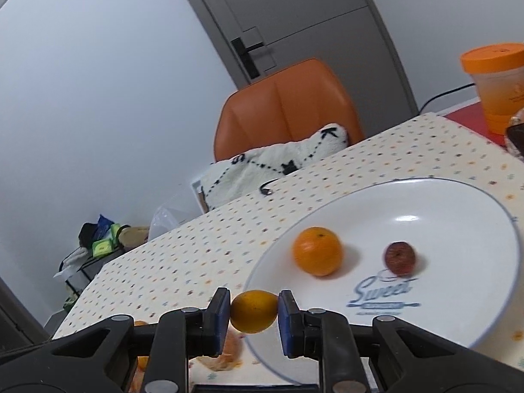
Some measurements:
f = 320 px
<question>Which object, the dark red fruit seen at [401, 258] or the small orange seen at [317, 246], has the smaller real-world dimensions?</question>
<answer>The dark red fruit</answer>
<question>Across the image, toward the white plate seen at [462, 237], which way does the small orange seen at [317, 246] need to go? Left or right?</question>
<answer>Right</answer>
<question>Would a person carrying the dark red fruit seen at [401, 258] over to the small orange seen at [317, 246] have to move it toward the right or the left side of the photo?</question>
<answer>Left</answer>
